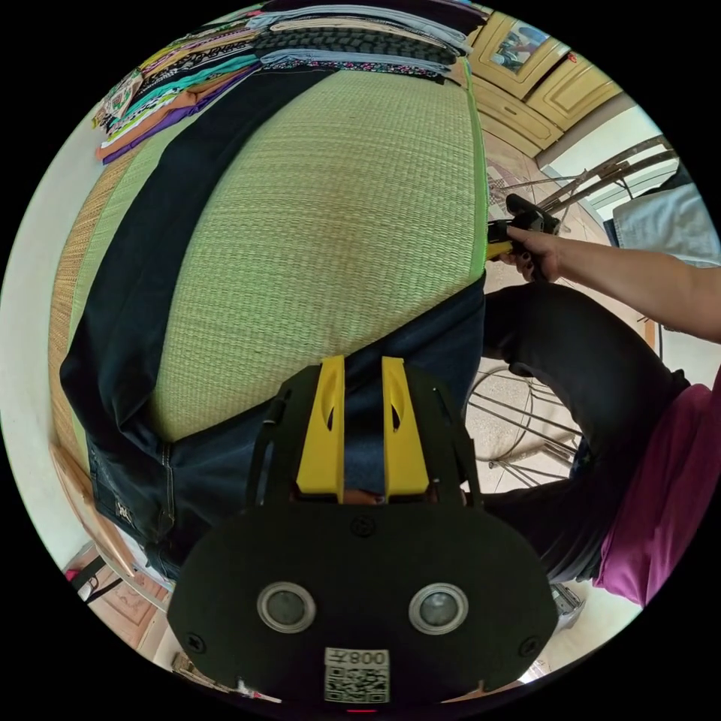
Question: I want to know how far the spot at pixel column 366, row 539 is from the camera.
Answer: 1.8 inches

